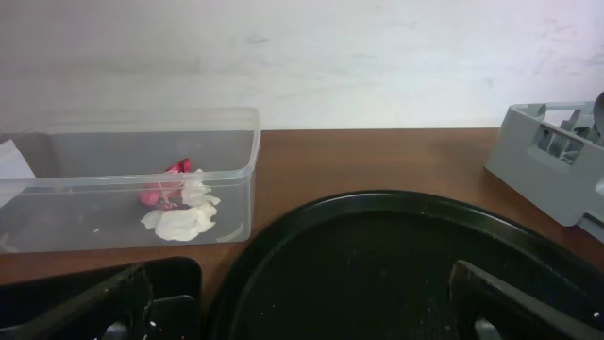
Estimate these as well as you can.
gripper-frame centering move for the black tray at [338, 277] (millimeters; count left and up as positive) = [-35, -152]
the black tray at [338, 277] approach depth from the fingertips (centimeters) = 15
